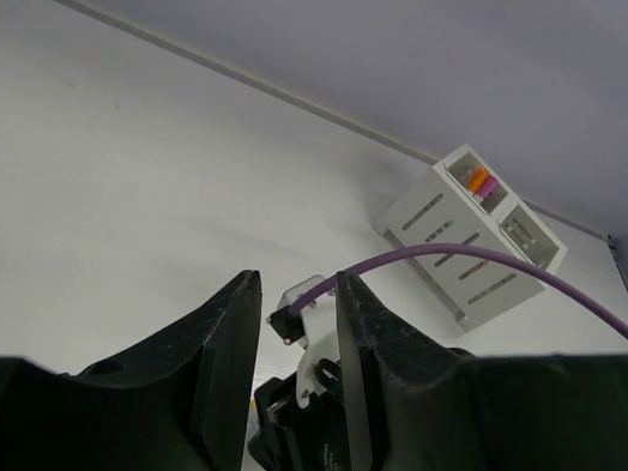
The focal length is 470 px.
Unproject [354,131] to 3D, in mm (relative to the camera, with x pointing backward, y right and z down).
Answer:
(-740, 63, -165)

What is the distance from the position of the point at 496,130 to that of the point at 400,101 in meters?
0.174

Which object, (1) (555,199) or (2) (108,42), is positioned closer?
(2) (108,42)

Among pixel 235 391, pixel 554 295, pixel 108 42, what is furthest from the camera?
pixel 554 295

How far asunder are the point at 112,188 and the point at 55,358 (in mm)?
179

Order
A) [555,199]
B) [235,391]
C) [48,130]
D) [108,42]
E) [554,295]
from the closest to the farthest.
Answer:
[235,391] < [48,130] < [108,42] < [554,295] < [555,199]

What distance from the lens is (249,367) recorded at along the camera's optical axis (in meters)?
0.133

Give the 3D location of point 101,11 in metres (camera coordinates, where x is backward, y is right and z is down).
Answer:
(-0.623, -0.287, -0.303)

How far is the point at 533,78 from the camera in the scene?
0.693m

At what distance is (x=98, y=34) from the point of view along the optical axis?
58.5cm

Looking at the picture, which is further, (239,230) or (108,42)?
(108,42)

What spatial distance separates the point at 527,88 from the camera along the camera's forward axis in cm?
70.7

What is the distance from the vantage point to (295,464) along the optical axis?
0.310 meters

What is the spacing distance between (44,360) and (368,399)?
0.375m

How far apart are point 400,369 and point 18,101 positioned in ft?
1.781

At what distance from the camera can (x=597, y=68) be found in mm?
675

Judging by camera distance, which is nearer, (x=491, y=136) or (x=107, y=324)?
(x=107, y=324)

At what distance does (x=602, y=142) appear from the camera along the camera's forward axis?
784mm

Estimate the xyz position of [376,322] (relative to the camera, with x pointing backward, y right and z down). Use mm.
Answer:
(-97, 13, 18)

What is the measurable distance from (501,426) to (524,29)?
2.374 ft

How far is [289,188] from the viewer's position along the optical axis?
23.49 inches

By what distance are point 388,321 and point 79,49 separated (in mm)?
597

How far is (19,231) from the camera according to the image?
16.16 inches
